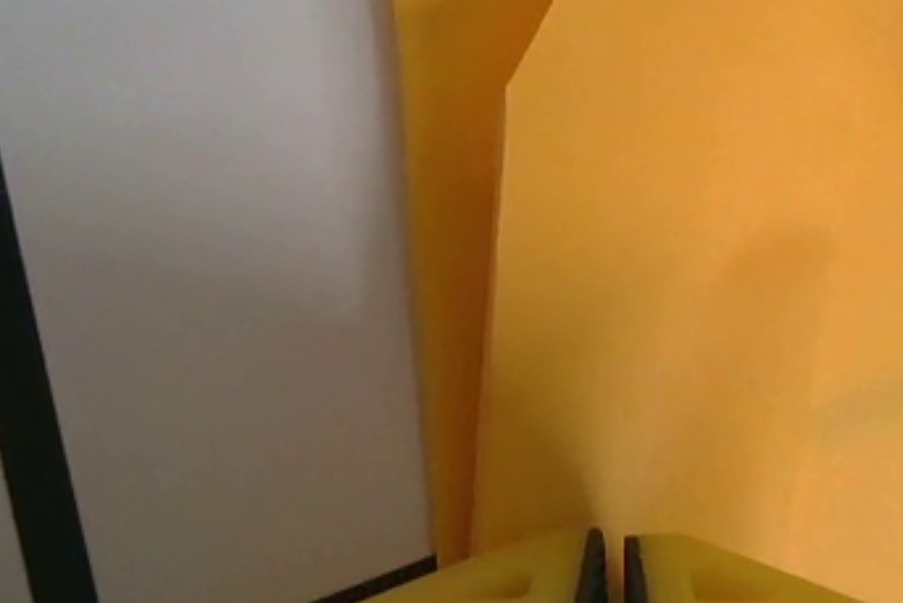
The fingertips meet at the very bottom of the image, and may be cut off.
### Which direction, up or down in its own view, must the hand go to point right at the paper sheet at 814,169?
up

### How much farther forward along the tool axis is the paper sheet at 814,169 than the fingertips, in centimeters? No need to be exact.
3cm

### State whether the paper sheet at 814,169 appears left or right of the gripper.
right

